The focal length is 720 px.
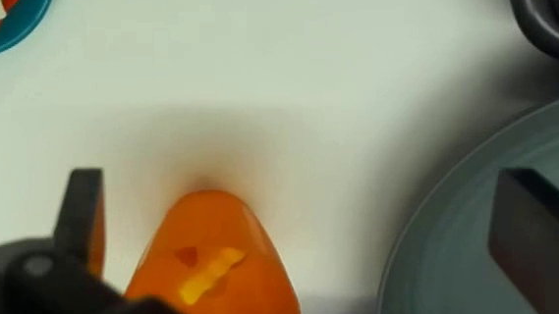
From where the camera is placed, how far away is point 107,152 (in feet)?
1.207

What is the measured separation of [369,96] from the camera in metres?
0.367

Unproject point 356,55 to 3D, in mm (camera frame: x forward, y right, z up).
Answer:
(358, 36, 50)

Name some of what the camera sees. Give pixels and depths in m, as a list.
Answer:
- fry (211, 277): 0.304 m
- plate (447, 265): 0.401 m
- orange cup (248, 299): 0.304 m

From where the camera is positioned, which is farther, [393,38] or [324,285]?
[324,285]

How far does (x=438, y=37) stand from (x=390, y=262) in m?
0.113

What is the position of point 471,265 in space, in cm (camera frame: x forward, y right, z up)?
(40.4, 9.7, -5.5)

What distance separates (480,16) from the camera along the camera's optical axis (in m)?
0.355

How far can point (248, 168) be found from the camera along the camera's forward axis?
0.378m

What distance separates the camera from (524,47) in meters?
0.363

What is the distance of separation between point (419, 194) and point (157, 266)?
0.489 feet

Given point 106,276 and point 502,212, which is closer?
point 502,212

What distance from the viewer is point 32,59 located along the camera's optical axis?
34.4cm

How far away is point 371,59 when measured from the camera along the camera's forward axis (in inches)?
14.14

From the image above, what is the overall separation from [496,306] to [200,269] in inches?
7.20

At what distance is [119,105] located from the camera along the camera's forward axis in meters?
0.358

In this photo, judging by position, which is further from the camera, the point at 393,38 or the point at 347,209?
the point at 347,209

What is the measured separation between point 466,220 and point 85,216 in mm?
292
